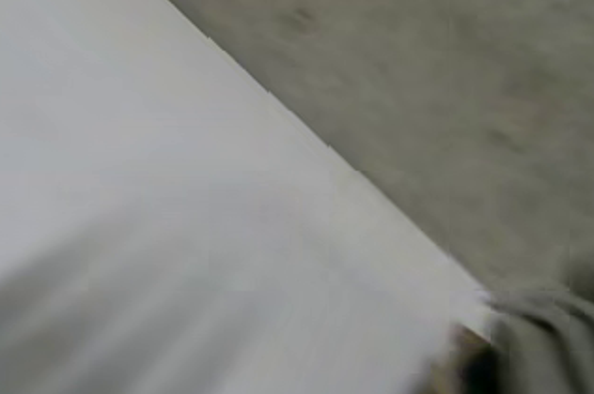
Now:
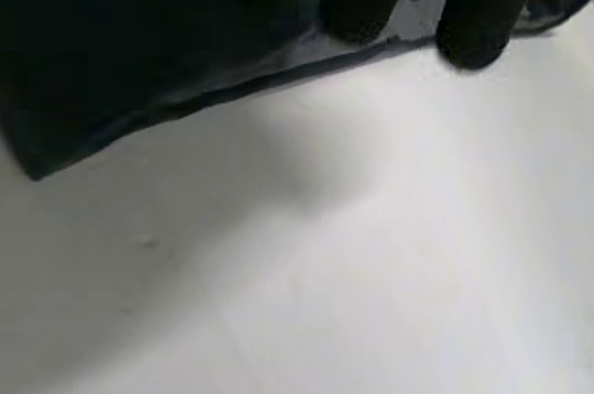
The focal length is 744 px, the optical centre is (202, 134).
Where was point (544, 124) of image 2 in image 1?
[220, 244]
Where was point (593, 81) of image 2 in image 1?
[271, 177]
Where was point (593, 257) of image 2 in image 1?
[271, 348]
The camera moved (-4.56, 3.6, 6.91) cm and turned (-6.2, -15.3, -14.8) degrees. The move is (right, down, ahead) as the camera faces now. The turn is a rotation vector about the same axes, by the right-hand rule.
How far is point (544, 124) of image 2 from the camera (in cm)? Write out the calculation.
Match in image 1: (220, 244)
Lens distortion: small
Corrected for the turn = (220, 244) rotated by (6.2, 15.3, 14.8) degrees = (402, 193)
Shift in x = 402 − 544 = -142 px
Pixels from centre = 402 − 202 = 200 px
Depth = (focal length × move right − pixels from centre × move ahead) ÷ shift = (744 × (-4.56) − 200 × 6.91) ÷ (-142) = (-3392.64 − 1382) ÷ (-142) = -4774.64 ÷ (-142) = 33.6 cm
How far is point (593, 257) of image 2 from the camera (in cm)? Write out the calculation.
Match in image 1: (271, 348)
Lens distortion: small
Corrected for the turn = (271, 348) rotated by (6.2, 15.3, 14.8) degrees = (425, 309)
Shift in x = 425 − 593 = -168 px
Pixels from centre = 425 − 202 = 223 px
Depth = (focal length × move right − pixels from centre × move ahead) ÷ shift = (744 × (-4.56) − 223 × 6.91) ÷ (-168) = (-3392.64 − 1540.93) ÷ (-168) = -4933.57 ÷ (-168) = 29.4 cm
